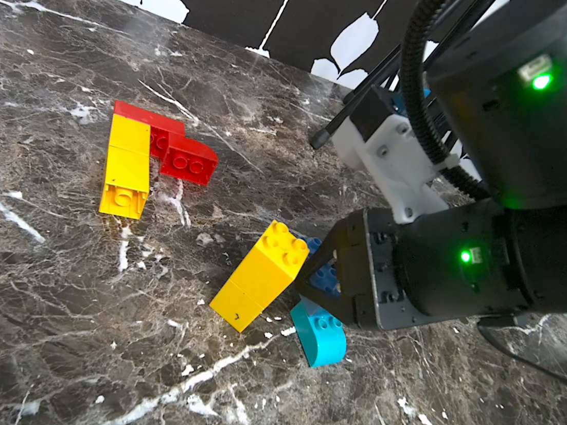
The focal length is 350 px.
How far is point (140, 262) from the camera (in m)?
0.261
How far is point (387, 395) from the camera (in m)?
0.297
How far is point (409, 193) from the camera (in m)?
0.211
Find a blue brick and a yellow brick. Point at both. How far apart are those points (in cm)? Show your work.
Blue brick: pixel (320, 329), depth ≈ 27.6 cm
Yellow brick: pixel (128, 134), depth ≈ 28.5 cm
Difference in the image plane ≈ 21.5 cm
Depth difference = 28.5 - 27.6 = 0.9 cm
Total distance = √(difference in the image plane² + depth difference²) = √(21.5² + 0.9²) = 21.5 cm
